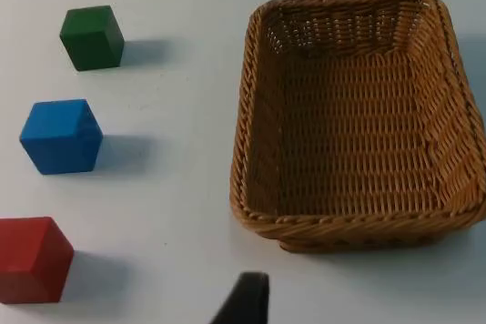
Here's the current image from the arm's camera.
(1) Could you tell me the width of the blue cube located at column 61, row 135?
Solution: Around 0.076 m.
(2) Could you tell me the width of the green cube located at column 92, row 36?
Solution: Around 0.068 m.
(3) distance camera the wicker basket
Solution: Around 0.519 m.
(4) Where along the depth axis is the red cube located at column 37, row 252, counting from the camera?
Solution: Around 0.419 m.
